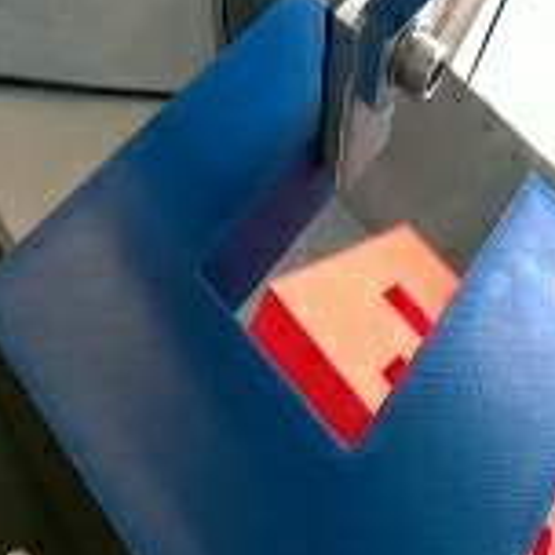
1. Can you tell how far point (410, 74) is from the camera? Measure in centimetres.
16 centimetres
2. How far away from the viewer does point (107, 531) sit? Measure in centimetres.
20 centimetres
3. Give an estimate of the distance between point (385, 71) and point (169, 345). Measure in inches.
3 inches
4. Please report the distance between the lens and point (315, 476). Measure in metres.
0.14 metres
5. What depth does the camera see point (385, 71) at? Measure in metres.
0.16 metres
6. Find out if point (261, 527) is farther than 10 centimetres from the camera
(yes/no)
yes
